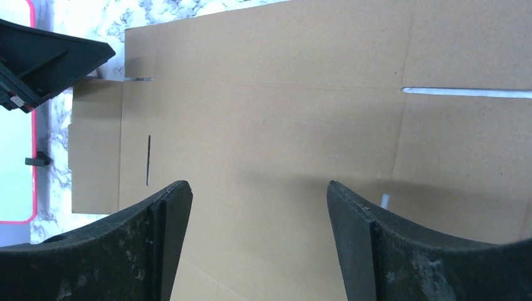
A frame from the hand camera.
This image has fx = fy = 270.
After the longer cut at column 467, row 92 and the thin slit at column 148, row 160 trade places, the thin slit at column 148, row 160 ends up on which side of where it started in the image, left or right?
right

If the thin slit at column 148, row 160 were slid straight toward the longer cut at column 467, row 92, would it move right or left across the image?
right

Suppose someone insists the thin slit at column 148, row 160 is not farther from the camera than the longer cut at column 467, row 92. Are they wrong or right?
wrong

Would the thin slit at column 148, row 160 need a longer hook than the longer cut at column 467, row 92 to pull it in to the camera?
yes

